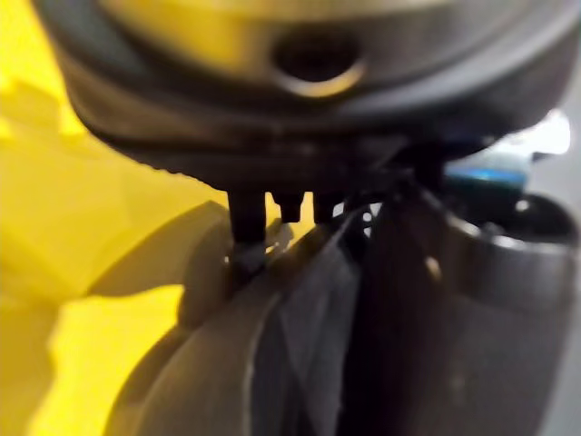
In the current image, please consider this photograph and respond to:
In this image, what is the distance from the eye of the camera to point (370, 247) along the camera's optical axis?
67mm

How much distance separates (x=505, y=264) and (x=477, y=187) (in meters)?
0.029

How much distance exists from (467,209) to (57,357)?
11.4 centimetres

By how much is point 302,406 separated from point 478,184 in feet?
0.213

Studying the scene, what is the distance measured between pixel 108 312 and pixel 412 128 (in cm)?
10.2

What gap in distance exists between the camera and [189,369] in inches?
2.28

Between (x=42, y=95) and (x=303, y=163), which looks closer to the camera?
(x=303, y=163)

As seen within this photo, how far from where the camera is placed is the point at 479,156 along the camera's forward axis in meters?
0.060

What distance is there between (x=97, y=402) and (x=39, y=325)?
0.027 meters

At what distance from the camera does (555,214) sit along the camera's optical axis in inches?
2.82

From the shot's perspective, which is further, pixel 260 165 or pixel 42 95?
pixel 42 95

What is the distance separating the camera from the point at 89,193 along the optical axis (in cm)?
10.0

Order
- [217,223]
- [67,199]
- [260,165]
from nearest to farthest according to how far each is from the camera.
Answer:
[260,165], [67,199], [217,223]

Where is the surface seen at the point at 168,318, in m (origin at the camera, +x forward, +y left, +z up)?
(0.103, 0.051, -0.032)

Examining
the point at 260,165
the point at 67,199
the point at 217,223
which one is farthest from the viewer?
the point at 217,223

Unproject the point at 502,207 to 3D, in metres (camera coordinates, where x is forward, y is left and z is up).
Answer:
(0.062, -0.046, 0.006)

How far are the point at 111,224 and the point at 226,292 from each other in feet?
0.182

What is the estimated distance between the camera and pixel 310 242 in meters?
0.086

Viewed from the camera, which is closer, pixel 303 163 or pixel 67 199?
pixel 303 163

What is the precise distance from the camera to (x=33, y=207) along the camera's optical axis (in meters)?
0.083

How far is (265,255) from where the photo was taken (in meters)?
0.125

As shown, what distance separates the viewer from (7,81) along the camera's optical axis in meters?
0.091

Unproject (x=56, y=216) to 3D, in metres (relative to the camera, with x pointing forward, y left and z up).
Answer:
(0.088, 0.080, 0.006)
